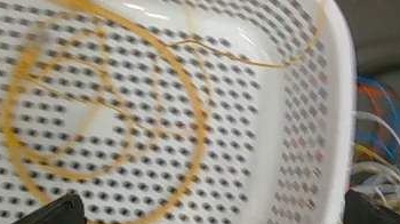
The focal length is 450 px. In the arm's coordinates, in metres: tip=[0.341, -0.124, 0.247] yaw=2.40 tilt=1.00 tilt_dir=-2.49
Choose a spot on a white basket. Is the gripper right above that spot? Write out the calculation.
White basket: at (322, 45)
Where the gripper would land: (145, 198)
Error right in the image ~ 0.118 m
Error up in the image ~ 0.109 m
Image right, in the arm's axes = (cos(yaw), sin(yaw)) = (cos(2.40), sin(2.40)) = (-0.737, 0.675)
Image up, in the arm's axes = (-sin(yaw), cos(yaw)) = (-0.675, -0.737)
Move = error right * image right + error up * image up = 0.118 * (-0.737, 0.675) + 0.109 * (-0.675, -0.737) = (-0.161, -0.001) m
Goal = tip + move = (0.341, -0.124) + (-0.161, -0.001) = (0.180, -0.125) m
Distance to move = sqrt((-0.161)**2 + (-0.001)**2) = 0.161 m
Lined up (within 0.02 m)? 0.161 >= 0.02, so no
